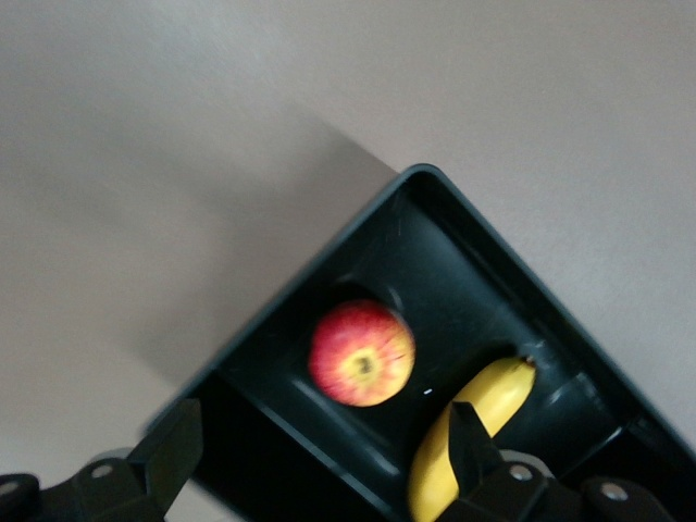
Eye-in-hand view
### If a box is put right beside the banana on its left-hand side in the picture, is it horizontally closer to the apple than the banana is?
yes

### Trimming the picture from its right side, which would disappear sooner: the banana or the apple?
the banana

